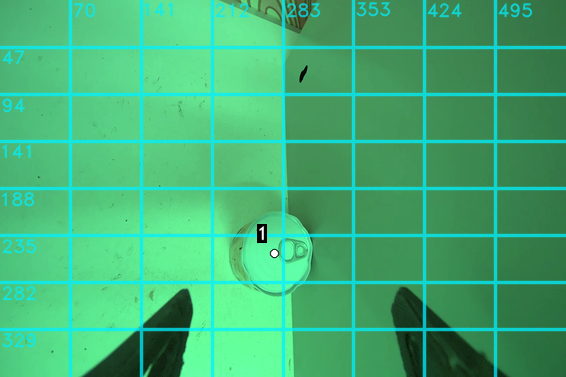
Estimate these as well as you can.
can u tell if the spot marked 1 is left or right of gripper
Left.
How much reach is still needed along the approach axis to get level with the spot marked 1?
About 10 centimeters.
